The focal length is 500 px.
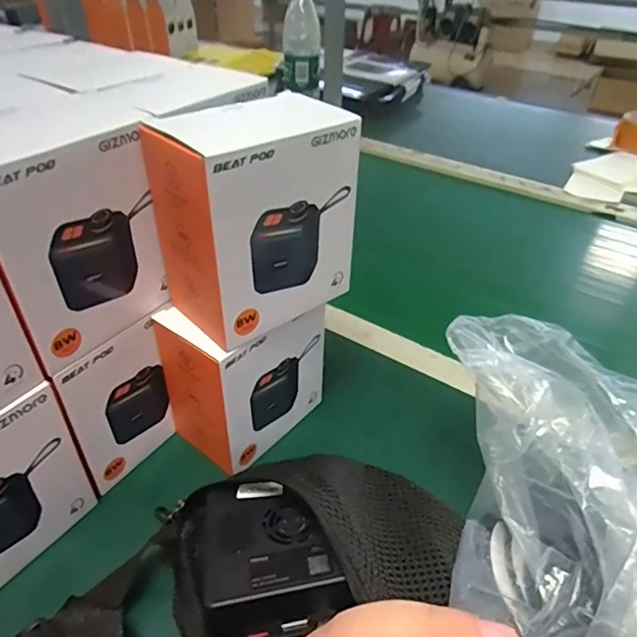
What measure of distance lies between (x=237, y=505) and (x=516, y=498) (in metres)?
0.148

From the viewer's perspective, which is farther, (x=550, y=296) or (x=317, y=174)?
(x=550, y=296)

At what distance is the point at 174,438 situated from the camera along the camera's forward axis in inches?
14.72

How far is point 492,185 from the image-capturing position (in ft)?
2.348

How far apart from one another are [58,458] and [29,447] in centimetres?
2.3

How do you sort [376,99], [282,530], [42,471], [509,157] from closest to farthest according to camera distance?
[282,530]
[42,471]
[376,99]
[509,157]

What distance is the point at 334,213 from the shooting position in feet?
0.946

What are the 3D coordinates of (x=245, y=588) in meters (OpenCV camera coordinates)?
(-0.033, 0.122, 0.227)

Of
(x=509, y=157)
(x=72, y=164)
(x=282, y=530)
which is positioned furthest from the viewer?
(x=509, y=157)

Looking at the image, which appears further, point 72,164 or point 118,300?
point 118,300

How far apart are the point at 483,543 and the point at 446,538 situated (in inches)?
0.91

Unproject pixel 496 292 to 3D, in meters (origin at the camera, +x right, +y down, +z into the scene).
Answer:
(0.265, -0.038, 0.750)

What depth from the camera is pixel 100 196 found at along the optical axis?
25.0cm

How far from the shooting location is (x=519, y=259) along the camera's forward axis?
29.18 inches

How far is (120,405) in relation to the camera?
31.8cm

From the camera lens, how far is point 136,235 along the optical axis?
278 millimetres

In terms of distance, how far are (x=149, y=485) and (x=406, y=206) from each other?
0.479 meters

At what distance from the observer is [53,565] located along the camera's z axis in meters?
0.307

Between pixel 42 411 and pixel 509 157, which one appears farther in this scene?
pixel 509 157

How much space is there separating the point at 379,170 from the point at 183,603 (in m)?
0.530

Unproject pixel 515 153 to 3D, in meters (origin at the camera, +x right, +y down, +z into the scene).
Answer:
(0.430, -0.360, 1.099)

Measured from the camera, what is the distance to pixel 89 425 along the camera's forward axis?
0.299 metres

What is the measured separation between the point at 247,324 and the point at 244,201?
7.3 centimetres
